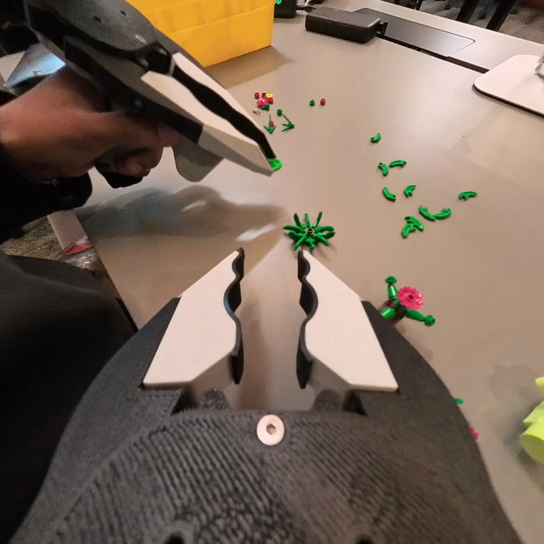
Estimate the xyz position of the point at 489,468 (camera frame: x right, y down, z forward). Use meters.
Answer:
(0.123, 0.111, 0.129)

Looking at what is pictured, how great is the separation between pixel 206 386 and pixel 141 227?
20.2cm

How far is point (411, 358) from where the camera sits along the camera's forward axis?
7.0 cm

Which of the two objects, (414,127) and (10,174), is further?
(414,127)

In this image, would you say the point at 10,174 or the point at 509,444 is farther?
the point at 10,174

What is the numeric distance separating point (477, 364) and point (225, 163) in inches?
11.43

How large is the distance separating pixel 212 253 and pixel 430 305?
7.17 inches

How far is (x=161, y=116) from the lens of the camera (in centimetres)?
14.1

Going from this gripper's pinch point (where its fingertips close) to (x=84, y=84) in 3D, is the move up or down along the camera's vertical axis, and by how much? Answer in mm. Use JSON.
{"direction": "up", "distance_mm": 110}

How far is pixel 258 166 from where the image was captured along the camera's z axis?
182 millimetres

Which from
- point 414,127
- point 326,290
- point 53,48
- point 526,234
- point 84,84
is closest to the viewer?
point 326,290

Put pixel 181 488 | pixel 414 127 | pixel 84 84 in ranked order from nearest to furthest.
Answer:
pixel 181 488
pixel 84 84
pixel 414 127

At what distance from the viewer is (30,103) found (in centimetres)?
14.8

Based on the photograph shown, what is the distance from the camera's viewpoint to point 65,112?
14.9 centimetres

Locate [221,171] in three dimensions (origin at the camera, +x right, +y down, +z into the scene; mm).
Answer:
(-57, -113, 256)

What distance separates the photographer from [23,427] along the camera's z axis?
110 millimetres

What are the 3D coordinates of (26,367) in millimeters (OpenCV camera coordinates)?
(-122, 47, 113)

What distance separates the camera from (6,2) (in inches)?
4.83

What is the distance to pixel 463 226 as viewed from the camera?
21.3 centimetres

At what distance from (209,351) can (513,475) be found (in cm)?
18.6

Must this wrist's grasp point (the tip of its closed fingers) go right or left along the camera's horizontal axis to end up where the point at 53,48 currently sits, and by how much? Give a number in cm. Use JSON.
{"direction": "left", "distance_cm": 12.1}

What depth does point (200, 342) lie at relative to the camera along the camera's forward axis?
7.4 centimetres

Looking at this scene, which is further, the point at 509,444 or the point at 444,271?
the point at 444,271

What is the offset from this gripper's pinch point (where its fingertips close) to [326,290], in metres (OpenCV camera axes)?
(0.023, 0.022, -0.055)

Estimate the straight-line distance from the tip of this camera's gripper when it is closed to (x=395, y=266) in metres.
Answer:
0.112

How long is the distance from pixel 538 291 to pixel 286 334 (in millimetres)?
202

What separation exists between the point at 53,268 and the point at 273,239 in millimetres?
180
